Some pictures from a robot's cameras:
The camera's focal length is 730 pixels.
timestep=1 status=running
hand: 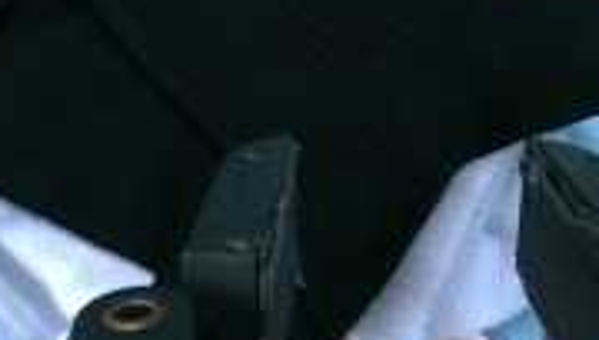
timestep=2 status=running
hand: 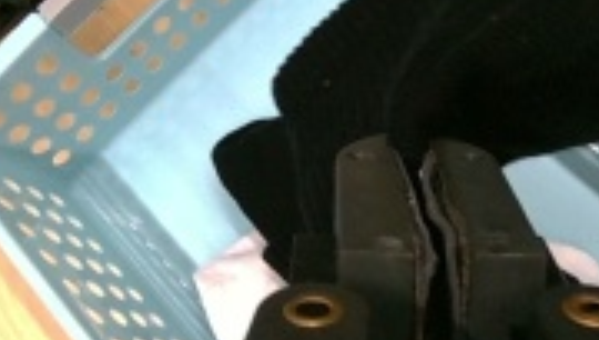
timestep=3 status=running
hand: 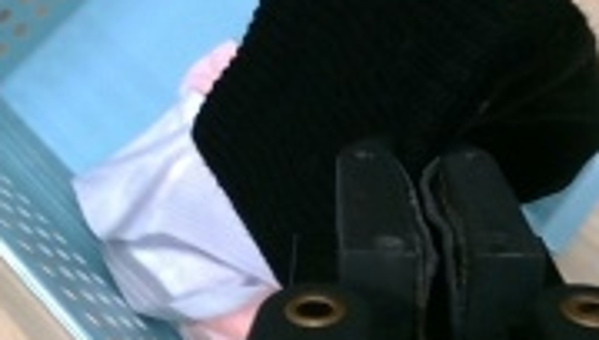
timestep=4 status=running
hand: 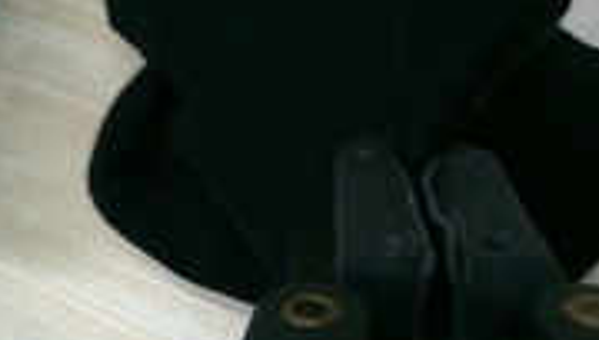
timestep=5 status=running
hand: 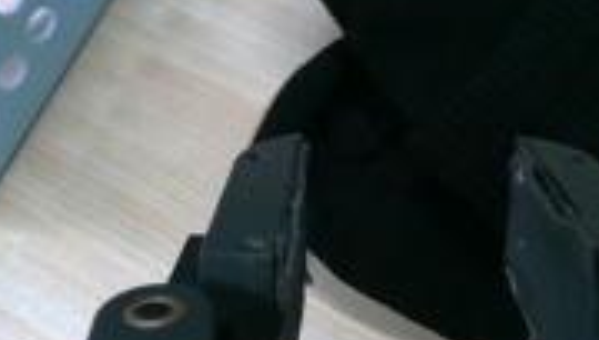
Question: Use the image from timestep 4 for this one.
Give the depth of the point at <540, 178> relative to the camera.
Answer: 16.7 cm.

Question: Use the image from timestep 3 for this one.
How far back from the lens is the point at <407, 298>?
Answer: 7.9 cm.

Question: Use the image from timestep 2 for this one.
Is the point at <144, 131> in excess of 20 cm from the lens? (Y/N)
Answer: Y.

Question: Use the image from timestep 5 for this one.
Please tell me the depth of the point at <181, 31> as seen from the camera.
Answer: 21.2 cm.

